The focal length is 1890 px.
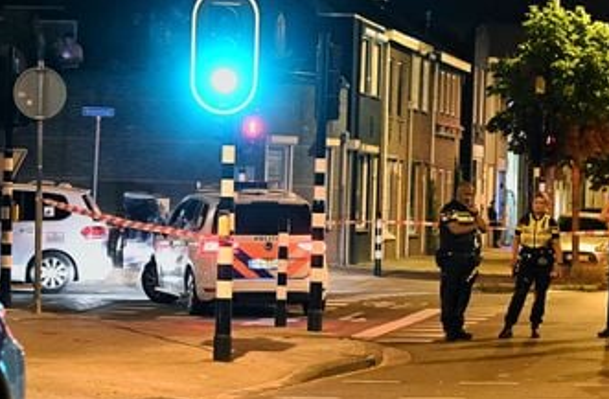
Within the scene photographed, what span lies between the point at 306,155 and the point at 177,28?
4.36 m

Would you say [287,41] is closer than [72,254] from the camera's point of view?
No

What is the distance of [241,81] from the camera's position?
18.1 meters

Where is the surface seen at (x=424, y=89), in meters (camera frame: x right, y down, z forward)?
(3.32, -3.06, 52.61)

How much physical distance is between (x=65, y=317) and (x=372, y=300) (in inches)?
325

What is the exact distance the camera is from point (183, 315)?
25.0 m

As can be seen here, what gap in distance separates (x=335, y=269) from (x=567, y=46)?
708cm

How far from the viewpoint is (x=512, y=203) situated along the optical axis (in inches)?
2588

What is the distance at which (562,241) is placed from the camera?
4143cm

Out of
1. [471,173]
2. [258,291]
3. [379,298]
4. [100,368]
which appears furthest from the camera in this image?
[471,173]

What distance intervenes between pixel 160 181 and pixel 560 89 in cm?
940

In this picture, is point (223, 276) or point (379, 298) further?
point (379, 298)

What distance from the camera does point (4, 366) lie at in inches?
326

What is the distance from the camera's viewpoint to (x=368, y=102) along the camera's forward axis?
152ft

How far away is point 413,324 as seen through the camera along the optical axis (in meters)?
24.9

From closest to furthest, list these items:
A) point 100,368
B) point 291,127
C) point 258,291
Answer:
point 100,368, point 258,291, point 291,127

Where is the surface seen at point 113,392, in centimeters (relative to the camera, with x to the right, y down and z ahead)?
(-153, 155, 1517)

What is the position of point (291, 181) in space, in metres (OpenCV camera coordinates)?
(-0.29, -0.41, 42.34)

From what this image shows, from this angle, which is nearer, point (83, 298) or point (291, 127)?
point (83, 298)

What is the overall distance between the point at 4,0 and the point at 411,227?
41.0 ft

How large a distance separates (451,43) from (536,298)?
36.4 meters

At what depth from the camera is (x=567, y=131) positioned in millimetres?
42195

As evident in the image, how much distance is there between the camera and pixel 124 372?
1682 cm
